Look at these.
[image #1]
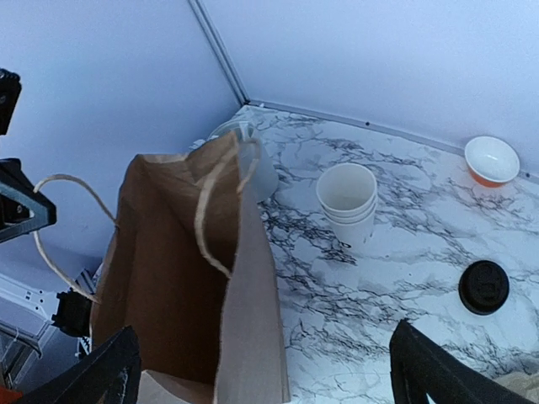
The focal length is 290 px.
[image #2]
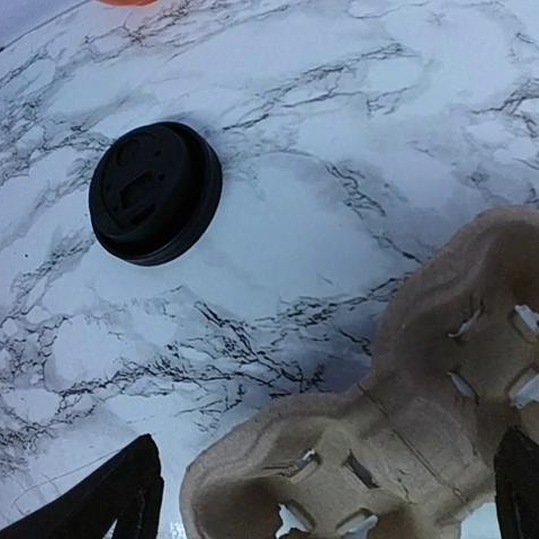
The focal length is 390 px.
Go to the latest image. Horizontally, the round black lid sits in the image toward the left.
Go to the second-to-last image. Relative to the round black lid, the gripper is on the left.
